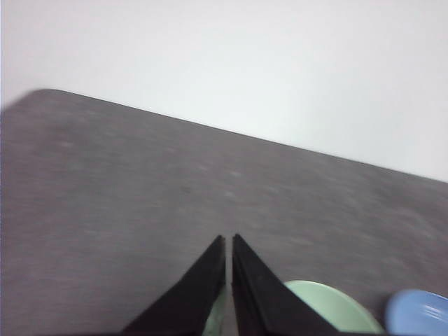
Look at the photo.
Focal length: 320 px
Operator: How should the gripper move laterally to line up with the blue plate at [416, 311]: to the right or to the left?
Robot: right
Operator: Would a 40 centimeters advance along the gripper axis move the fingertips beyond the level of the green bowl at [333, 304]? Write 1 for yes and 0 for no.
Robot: 1
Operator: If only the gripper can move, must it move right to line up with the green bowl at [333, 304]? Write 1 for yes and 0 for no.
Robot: 1
